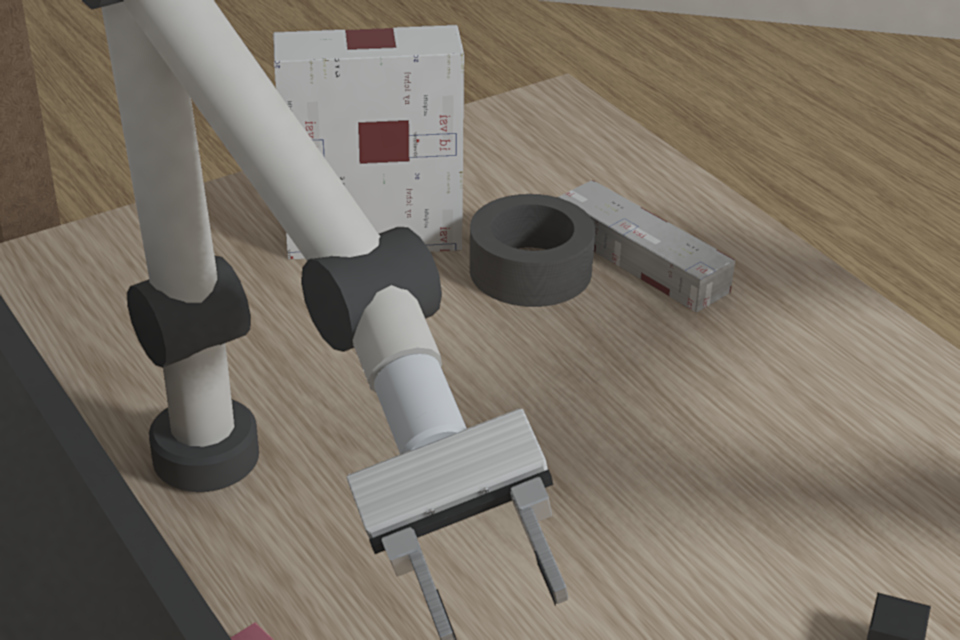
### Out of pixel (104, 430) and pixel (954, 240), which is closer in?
pixel (104, 430)

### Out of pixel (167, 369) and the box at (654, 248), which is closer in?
pixel (167, 369)

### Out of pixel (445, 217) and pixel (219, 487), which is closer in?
pixel (219, 487)

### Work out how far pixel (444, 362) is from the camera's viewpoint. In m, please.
1.34

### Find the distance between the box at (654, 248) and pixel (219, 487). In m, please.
0.46

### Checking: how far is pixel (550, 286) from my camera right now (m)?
1.40

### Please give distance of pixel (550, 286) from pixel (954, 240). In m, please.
1.74

